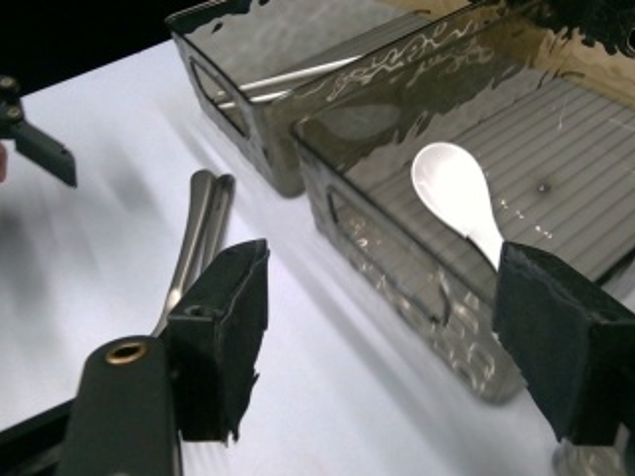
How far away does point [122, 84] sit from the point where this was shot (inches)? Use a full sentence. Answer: From where the picture was taken, point [122, 84] is about 16.8 in away.
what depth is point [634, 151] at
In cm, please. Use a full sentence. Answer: Point [634, 151] lies at roughly 26.7 cm from the camera.
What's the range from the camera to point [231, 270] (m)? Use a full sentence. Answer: Looking through the camera, point [231, 270] is about 0.083 m away.
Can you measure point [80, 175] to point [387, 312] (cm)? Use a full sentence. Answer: A straight line from point [80, 175] to point [387, 312] would be 26.7 cm long.
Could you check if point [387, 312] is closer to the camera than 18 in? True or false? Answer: true
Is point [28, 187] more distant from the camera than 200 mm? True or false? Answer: true
